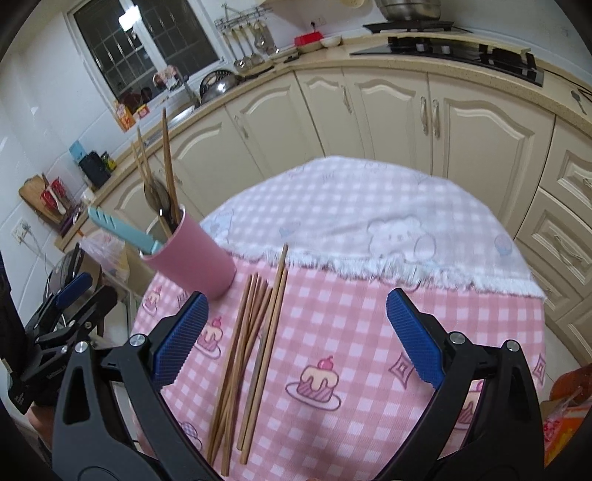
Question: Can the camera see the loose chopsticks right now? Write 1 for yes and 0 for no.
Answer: 1

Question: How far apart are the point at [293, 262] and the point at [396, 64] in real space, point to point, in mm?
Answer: 702 mm

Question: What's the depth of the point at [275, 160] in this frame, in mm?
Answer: 1316 mm

